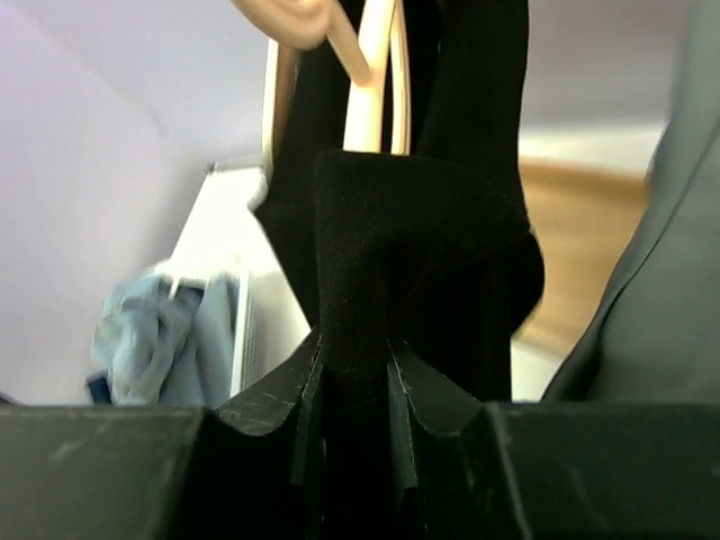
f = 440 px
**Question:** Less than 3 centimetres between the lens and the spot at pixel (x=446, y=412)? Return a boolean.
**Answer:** False

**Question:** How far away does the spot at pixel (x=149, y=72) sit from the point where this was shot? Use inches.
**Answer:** About 32.2 inches.

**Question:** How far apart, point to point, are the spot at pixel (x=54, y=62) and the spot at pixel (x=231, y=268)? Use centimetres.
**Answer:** About 50.2 centimetres.

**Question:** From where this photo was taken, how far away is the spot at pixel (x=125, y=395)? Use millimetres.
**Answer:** About 542 millimetres.

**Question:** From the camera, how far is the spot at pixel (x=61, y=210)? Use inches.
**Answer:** About 31.6 inches.

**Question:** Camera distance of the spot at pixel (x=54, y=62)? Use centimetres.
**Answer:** About 78.6 centimetres.

